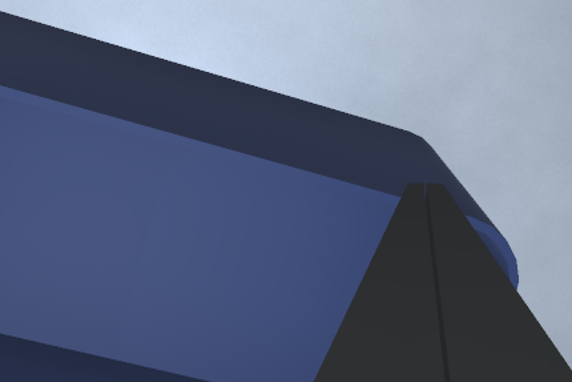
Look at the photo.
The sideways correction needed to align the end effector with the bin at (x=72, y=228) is 11.8 cm left.
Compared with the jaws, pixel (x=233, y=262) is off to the left.
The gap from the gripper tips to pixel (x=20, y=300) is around 17.5 cm.
